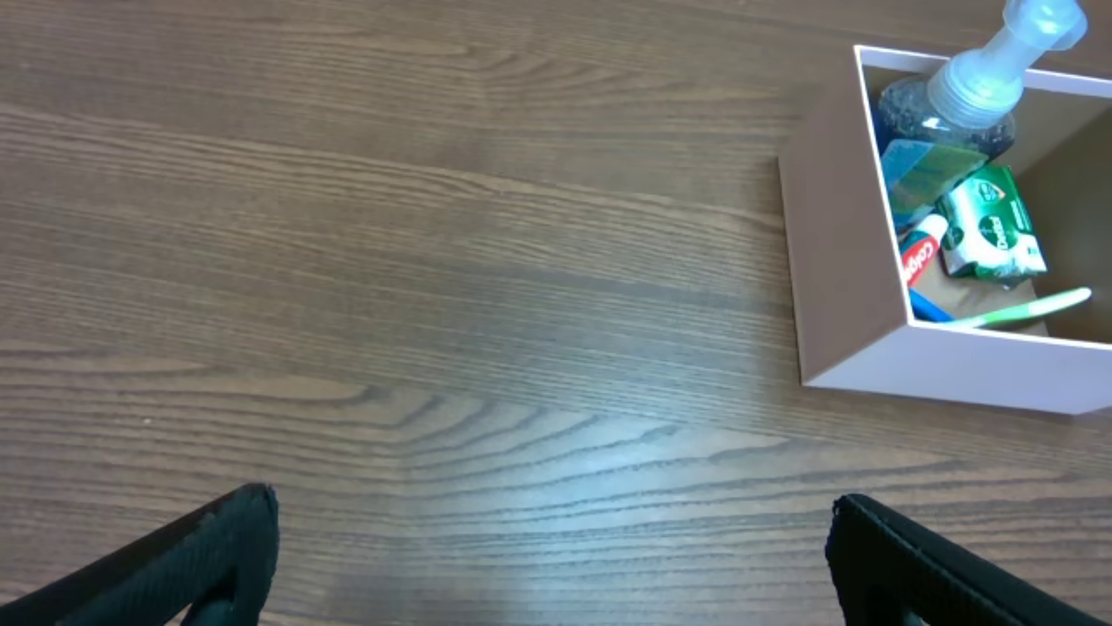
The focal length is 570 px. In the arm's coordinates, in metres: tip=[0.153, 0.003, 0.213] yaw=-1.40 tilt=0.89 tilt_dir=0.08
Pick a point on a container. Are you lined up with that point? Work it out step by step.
Container: at (829, 242)
Going straight down, the gripper lands at: (505, 552)
Error right in the image ≈ 0.184 m
Error up in the image ≈ 0.172 m
Image right, in the arm's axes = (cos(yaw), sin(yaw)) = (cos(-1.40), sin(-1.40)) = (0.170, -0.985)
Image up, in the arm's axes = (-sin(yaw), cos(yaw)) = (0.985, 0.170)
Move = error right × image right + error up × image up = 0.184 × (0.170, -0.985) + 0.172 × (0.985, 0.170) = (0.201, -0.152) m
New position = tip + move = (0.153, 0.003) + (0.201, -0.152) = (0.354, -0.149) m
Distance to move = √(0.201² + (-0.152)²) = 0.252 m
Lined up (within 0.02 m)? 0.252 ≥ 0.02, so no
